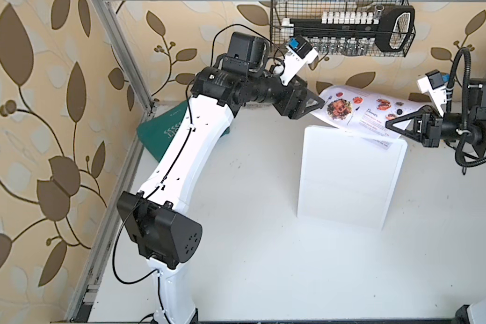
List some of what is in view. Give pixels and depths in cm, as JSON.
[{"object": "white narrow menu rack", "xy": [338, 166], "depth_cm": 79.3}]
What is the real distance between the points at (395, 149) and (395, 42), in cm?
28.2
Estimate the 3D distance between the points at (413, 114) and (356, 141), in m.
0.134
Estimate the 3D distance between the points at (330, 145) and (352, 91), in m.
0.140
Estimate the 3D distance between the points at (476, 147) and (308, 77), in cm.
64.9
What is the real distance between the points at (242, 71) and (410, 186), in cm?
67.3
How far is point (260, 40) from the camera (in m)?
0.609
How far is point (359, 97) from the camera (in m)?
0.776
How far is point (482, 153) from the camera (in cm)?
62.2
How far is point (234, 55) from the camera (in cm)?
59.6
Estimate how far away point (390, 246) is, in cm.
90.7
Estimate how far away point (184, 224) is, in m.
0.496
